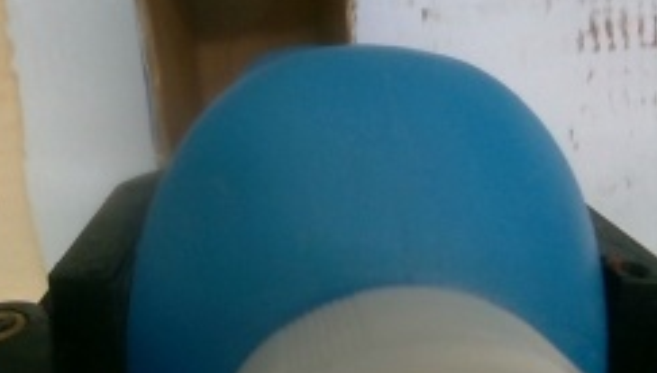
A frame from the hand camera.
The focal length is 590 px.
Q1. What distance separates point column 606, row 17 from point column 409, row 244?
1) 1146 mm
2) 712 mm
3) 1844 mm
4) 442 mm
A1. 4

Q2. Depth to point column 177, row 371, please.
1) 36 mm
2) 71 mm
A2. 2

Q3. Less than 1000 mm from the camera: is that where point column 606, row 17 is?
1) Yes
2) No
A3. 1

Q4. How far does point column 409, row 244 lie from the point of view of this shot?
1) 23 mm
2) 70 mm
3) 40 mm
4) 123 mm
A4. 2

Q5. Compare the depth of point column 14, row 271 and point column 41, row 325; which is closer to the camera?
1) point column 41, row 325
2) point column 14, row 271
A5. 1

Q6. How far is point column 452, row 244 from where the picture was taken?
1) 155 mm
2) 71 mm
3) 15 mm
4) 33 mm
A6. 2

Q7. What distance is point column 455, row 14 from the camera at?
1) 437 mm
2) 97 mm
3) 206 mm
4) 46 mm
A7. 1

